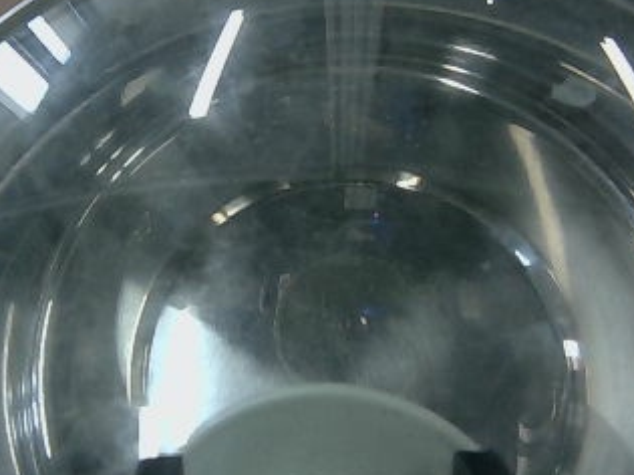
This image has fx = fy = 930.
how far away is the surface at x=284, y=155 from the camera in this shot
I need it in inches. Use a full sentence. The range from the camera to the surface at x=284, y=155 is 10.3 inches.
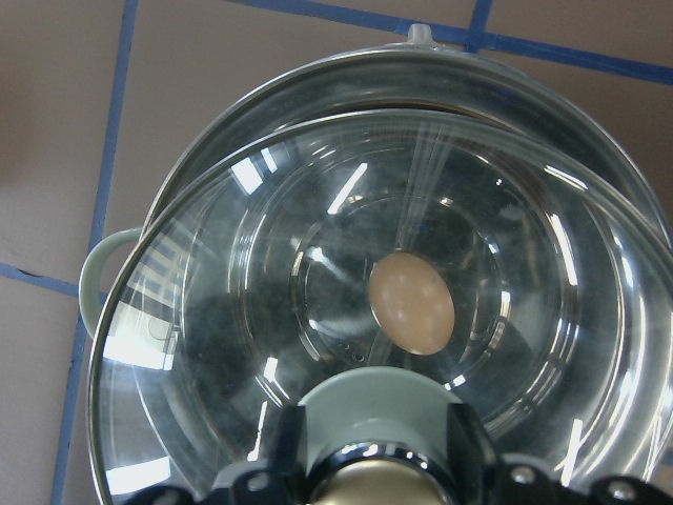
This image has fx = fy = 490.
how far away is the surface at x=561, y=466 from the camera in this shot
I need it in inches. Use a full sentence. The range from the camera to the surface at x=561, y=466 is 8.7 inches.
